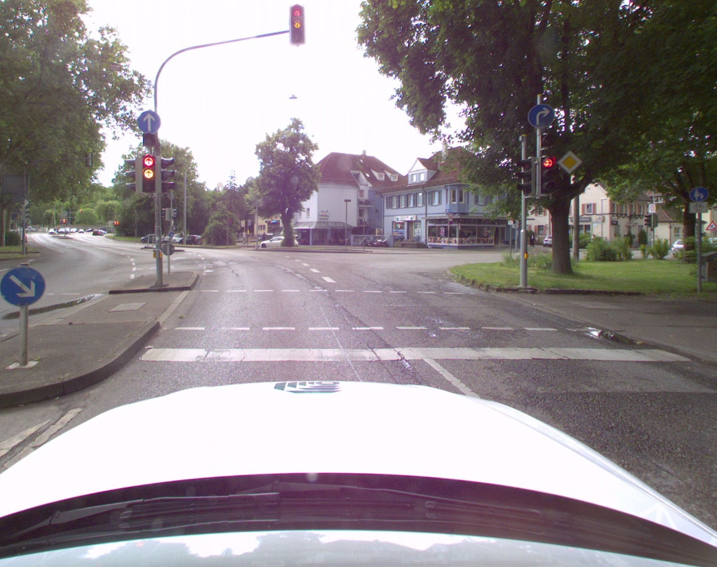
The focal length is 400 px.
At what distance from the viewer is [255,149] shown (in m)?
33.6

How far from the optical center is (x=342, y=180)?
5720cm

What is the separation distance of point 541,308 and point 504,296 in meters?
1.57

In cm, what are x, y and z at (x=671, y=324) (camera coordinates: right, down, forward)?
(510, 60, 767)

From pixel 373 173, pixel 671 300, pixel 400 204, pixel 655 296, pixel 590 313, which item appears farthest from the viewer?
pixel 373 173

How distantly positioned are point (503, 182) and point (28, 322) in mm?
14798

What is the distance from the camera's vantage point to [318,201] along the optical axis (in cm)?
5532

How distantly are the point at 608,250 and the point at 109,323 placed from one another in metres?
29.8

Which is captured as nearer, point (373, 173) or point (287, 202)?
point (287, 202)

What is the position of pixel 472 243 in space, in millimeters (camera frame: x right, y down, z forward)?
(11912, -4469, 45702)

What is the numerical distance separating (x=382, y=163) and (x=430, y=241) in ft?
77.4

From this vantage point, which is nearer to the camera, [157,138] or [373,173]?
[157,138]

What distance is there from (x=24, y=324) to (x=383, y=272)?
11.8m

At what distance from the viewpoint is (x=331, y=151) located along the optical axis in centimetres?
6193

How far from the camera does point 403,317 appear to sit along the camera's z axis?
7266 mm

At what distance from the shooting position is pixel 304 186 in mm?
37652

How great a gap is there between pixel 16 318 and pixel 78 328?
8.54 ft

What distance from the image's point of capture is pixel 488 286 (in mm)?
11665

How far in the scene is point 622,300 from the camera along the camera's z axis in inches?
415

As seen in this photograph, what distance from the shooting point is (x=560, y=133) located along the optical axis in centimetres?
1621

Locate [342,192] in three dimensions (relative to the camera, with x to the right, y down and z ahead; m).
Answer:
(-2.54, -13.08, 57.26)

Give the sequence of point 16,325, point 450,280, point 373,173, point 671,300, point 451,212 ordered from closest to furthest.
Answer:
point 16,325 < point 671,300 < point 450,280 < point 451,212 < point 373,173

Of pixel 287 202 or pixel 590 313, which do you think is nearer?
pixel 590 313
